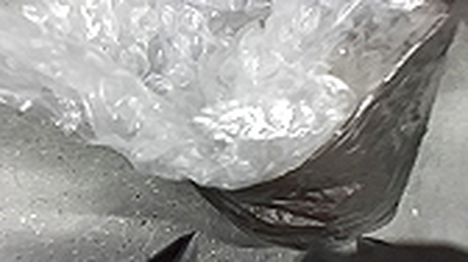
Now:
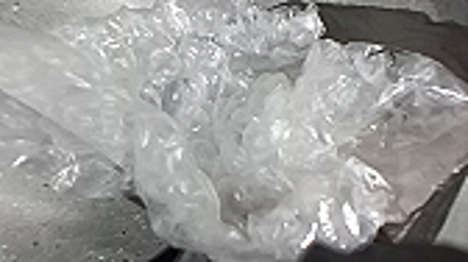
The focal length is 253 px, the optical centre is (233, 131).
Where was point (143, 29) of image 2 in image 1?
out of view
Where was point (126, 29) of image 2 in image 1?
out of view
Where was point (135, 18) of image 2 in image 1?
out of view
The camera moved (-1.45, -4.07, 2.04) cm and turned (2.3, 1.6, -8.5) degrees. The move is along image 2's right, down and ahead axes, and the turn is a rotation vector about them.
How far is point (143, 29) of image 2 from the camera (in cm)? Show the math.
Match in image 1: out of view, so can't triangulate
Estimated depth ≈ 13.6 cm
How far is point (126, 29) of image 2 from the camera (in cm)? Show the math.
Match in image 1: out of view, so can't triangulate
Estimated depth ≈ 13.3 cm
